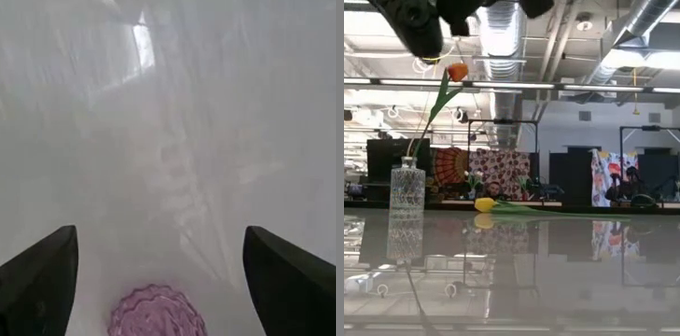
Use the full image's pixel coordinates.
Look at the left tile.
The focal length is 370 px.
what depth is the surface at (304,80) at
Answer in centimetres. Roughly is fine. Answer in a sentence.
Measured from the camera, the surface at (304,80) is 28 cm away.
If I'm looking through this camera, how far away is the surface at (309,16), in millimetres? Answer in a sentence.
Along the camera's viewing axis, the surface at (309,16) is 272 mm out.
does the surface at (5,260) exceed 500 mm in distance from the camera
Nope
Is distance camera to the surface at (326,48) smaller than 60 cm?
Yep
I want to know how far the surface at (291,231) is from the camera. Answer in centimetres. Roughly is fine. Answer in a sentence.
Along the camera's viewing axis, the surface at (291,231) is 30 cm out.
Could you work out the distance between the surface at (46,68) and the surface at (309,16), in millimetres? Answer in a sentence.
Going straight from the surface at (46,68) to the surface at (309,16) covers 185 mm.
